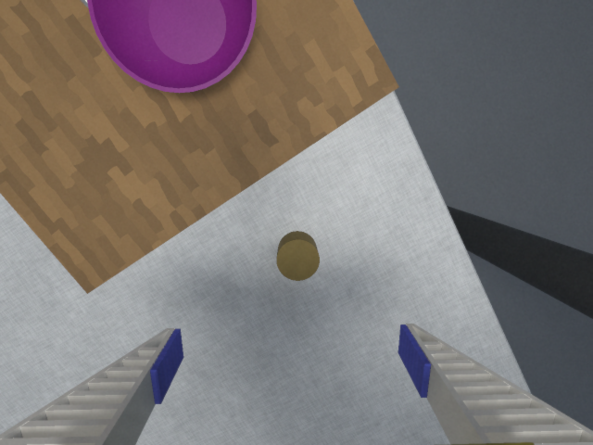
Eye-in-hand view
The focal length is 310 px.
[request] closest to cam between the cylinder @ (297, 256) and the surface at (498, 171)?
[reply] cylinder @ (297, 256)
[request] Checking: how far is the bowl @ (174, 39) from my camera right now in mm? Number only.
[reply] 241
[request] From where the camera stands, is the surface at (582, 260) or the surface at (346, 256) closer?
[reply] surface at (346, 256)
